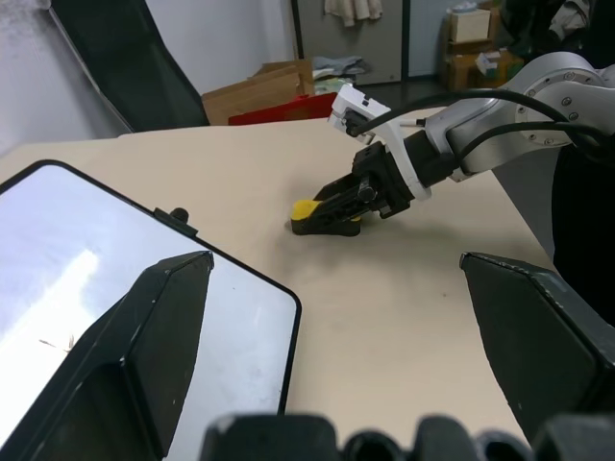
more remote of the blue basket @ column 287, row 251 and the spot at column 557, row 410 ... can't see any blue basket
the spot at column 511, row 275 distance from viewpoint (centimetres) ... 8.1
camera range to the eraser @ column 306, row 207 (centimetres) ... 37.2
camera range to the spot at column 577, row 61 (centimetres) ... 25.0
